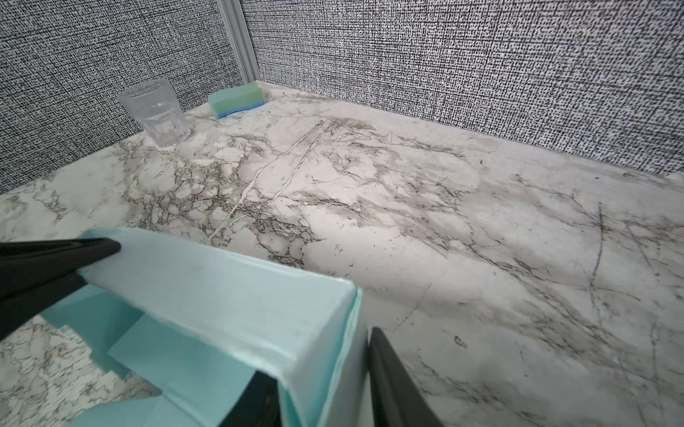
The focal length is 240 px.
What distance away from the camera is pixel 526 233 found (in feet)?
0.747

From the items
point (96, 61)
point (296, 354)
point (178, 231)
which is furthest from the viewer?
point (96, 61)

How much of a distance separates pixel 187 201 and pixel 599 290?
1.429 ft

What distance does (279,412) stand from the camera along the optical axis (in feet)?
0.234

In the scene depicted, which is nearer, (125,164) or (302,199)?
(302,199)

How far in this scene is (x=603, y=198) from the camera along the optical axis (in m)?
0.244

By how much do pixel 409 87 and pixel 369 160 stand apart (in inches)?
7.42

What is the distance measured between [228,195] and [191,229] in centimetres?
6.1

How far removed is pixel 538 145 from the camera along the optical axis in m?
0.343

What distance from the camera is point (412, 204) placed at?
272 millimetres

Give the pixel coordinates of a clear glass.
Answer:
(157, 112)

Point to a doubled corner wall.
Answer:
[222,295]

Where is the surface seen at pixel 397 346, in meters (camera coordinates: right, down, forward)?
(0.048, 0.098, 0.176)

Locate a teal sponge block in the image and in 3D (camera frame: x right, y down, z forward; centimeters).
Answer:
(237,98), at (-19.8, -21.0, 50.4)

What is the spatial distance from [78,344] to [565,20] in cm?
58.5

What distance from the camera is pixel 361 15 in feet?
1.397

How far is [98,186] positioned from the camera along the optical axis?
0.383 metres

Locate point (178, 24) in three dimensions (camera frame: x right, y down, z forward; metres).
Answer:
(-0.356, -0.393, 0.556)

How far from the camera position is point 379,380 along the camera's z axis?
0.071 metres

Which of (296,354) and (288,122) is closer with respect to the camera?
(296,354)
